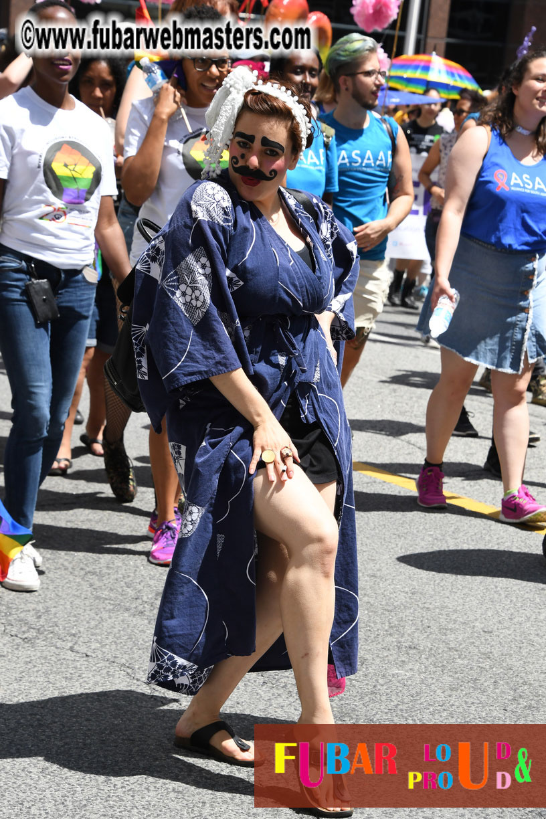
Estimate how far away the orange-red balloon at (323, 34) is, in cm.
1323.5
